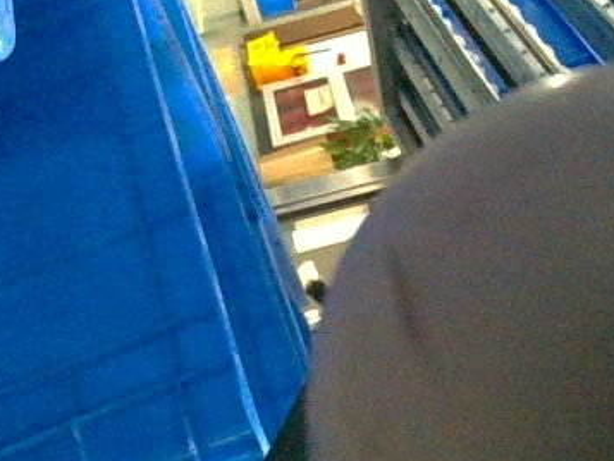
(1) which is deeper the spot at pixel (556,234) or the spot at pixel (392,7)
Solution: spot at pixel (392,7)
(2) Now find how far the spot at pixel (566,169) is from the spot at pixel (392,7). Measure in cm. A rough figure will do. Digits only.
Solution: 128
(3) What distance separates the spot at pixel (566,169) from the camera, in cm? A rough figure will do. Digits only.
Solution: 7
(4) Can you tell if the spot at pixel (365,387) is more than 20 cm away from the camera? (yes/no)
Solution: No
(5) Distance of the spot at pixel (577,319) from the lens, in cm? A rough figure will do. Digits only.
Solution: 7
(6) how far the spot at pixel (556,234) from the spot at pixel (365,387)
Measure in cm. A rough figure will do. Digits only.
Solution: 3
(7) For this image, determine the depth of the spot at pixel (585,448). Measure in cm. A rough figure will do. Digits only.
Solution: 7
